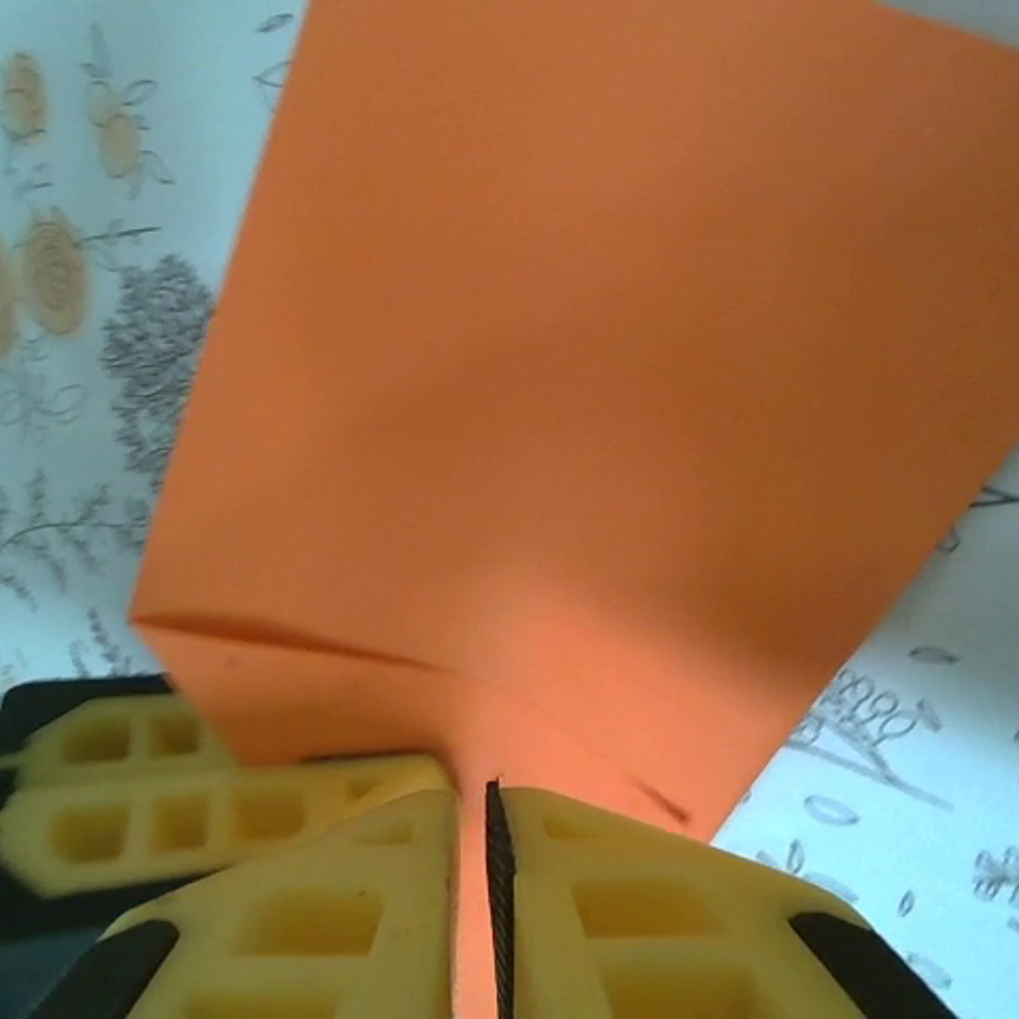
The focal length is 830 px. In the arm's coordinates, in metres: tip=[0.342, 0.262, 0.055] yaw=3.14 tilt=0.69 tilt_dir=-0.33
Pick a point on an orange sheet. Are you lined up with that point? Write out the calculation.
Orange sheet: at (640, 319)
Spot straight below the gripper: (623, 709)
Error right in the picture ≈ 0.003 m
Error up in the picture ≈ 0.055 m
Picture right, in the arm's axes = (cos(yaw), sin(yaw)) = (cos(3.14), sin(3.14)) = (-1.000, 0.002)
Picture up, in the arm's axes = (-sin(yaw), cos(yaw)) = (-0.002, -1.000)
Move = error right × picture right + error up × picture up = 0.003 × (-1.000, 0.002) + 0.055 × (-0.002, -1.000) = (-0.003, -0.055) m
Target = tip + move = (0.342, 0.262) + (-0.003, -0.055) = (0.339, 0.207) m
Distance to move = √((-0.003)² + (-0.055)²) = 0.055 m
Lined up (within 0.02 m)? 0.055 ≥ 0.02, so no
